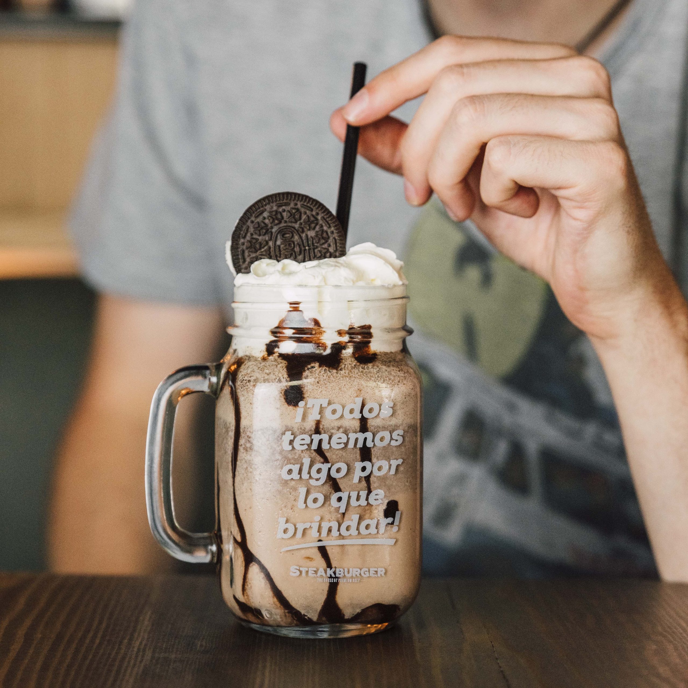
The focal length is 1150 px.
(1) How wide does the hand have to open to take the black drinking straw?
Solution: 0.5 cm
(2) Please, the length of the oreo cookie?
Solution: 4.3 cm
(3) How far do you reckon the black drinking straw at x=349, y=153 is from the oreo cookie at x=285, y=231?
Solution: 7.7 cm
